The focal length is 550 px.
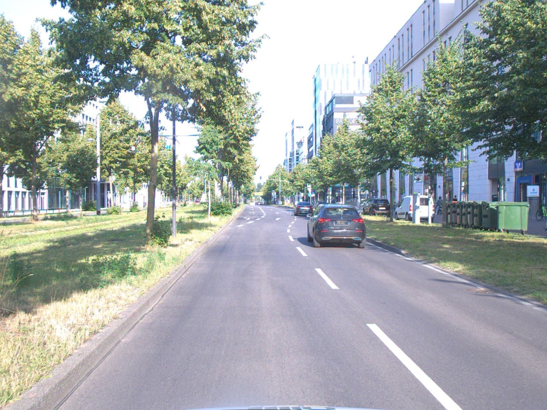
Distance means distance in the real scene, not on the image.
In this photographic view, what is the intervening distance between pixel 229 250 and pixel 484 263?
711 cm

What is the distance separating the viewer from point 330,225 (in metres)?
17.9

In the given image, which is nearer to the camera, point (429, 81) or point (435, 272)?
point (435, 272)

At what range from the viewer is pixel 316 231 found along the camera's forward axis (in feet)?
61.9

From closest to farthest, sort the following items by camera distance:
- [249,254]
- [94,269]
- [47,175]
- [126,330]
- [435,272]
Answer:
[126,330], [94,269], [435,272], [249,254], [47,175]

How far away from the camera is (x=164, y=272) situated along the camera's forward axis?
10297mm

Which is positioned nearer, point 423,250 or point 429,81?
point 423,250

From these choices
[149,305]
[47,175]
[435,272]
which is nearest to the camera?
[149,305]

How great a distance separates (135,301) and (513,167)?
45483mm

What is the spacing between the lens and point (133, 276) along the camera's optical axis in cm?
951

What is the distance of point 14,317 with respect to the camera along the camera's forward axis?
6.09 metres

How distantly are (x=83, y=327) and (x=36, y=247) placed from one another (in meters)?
11.8

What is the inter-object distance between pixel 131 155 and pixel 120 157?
3026 mm

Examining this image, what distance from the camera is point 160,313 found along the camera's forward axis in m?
7.53

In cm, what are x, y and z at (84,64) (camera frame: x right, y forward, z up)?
(-473, 1373, 336)

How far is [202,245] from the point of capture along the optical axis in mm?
17088

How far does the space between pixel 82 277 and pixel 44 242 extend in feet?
35.3

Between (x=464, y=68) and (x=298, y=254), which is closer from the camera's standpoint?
(x=298, y=254)

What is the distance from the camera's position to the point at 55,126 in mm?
34379

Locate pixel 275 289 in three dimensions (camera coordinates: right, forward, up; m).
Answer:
(0.04, 9.96, -1.45)

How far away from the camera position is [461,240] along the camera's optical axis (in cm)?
1941

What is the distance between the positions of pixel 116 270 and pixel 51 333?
3920 mm

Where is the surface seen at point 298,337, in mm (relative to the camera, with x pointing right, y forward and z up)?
(287, 6307, -1443)
